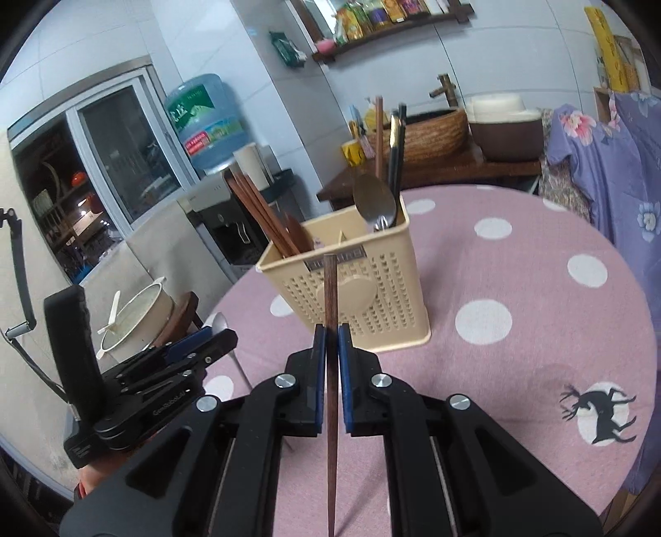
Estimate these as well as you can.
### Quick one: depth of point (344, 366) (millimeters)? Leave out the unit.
92

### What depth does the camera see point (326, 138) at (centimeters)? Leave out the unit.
100.1

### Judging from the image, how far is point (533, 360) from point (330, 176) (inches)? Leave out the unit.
39.0

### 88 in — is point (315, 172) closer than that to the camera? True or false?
True.

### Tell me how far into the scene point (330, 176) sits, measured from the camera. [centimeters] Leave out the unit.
102.6

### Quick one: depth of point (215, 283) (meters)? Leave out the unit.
1.111

